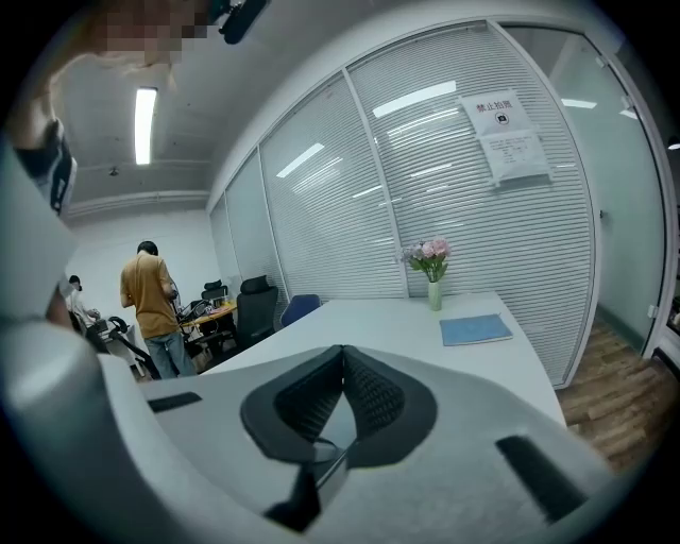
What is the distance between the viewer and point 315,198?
107.6 cm

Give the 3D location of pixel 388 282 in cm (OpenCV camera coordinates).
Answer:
(26.8, 8.0, 91.7)

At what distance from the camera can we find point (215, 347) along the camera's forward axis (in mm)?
1441

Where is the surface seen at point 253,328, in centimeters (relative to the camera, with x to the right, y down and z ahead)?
(-84.8, 57.5, 135.9)

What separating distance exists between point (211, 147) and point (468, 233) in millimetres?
4104

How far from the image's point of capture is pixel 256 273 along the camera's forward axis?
5.838 feet

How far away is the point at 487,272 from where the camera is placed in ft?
1.975

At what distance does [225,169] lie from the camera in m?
1.825

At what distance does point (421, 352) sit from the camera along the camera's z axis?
41.0 cm

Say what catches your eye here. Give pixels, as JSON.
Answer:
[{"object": "paper notice", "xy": [503, 126]}, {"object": "mustard shirt", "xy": [151, 309]}]

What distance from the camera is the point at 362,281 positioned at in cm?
101.2

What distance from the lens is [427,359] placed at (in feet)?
1.227

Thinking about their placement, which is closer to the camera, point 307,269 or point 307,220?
point 307,220

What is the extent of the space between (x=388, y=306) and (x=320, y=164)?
1.019 m

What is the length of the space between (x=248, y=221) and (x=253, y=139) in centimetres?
93.5

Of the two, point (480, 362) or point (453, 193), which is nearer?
point (480, 362)

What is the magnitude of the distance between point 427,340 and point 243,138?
2.541 meters

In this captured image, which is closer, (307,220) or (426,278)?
(426,278)
